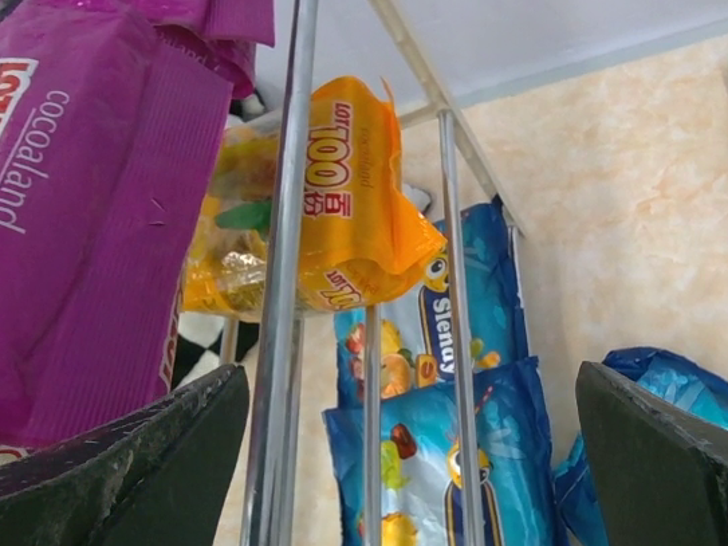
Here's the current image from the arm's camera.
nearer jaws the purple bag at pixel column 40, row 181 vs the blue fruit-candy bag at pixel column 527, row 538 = purple bag
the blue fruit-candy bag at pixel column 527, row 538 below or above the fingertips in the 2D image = below
